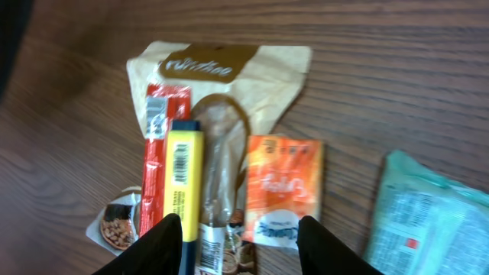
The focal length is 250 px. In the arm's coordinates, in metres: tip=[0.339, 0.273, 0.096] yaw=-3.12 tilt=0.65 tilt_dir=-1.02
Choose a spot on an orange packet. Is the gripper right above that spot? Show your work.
Orange packet: at (284, 159)
Where the gripper would land: (279, 203)
Gap right in the picture ≈ 0.003 m
Gap up in the picture ≈ 0.028 m
Picture right, in the arm's axes = (cos(yaw), sin(yaw)) = (cos(-3.12), sin(-3.12)) = (-1.000, -0.022)
Picture up, in the arm's axes = (-sin(yaw), cos(yaw)) = (0.022, -1.000)
Move = gap right · picture right + gap up · picture up = 0.003 · (-1.000, -0.022) + 0.028 · (0.022, -1.000) = (-0.002, -0.028) m
Goal = tip + move = (0.339, 0.273) + (-0.002, -0.028) = (0.337, 0.245) m
Length of the move = √((-0.002)² + (-0.028)²) = 0.028 m
Lined up (within 0.02 m)? 0.028 ≥ 0.02, so no
